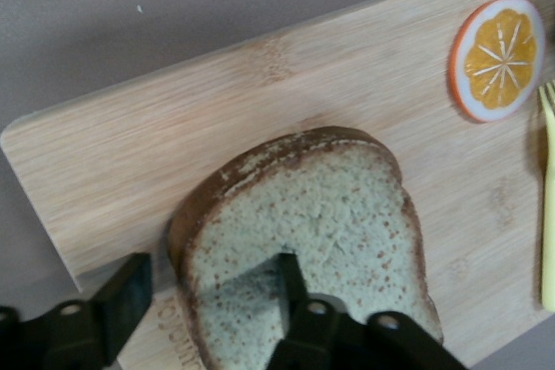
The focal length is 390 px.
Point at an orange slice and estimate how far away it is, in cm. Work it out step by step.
Location: (496, 57)
Opposite edges: (497, 0), (497, 119)
Size in the image = 119 - 0 = 119 px
Physical size ≈ 5.7 cm
Distance from the camera = focal length * physical size / size in the image = 390 * 5.7 / 119 = 18.7 cm
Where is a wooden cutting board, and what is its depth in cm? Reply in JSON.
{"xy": [104, 162], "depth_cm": 14.0}
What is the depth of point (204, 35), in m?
0.15
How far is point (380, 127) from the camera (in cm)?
17.4
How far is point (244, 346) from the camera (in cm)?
15.7
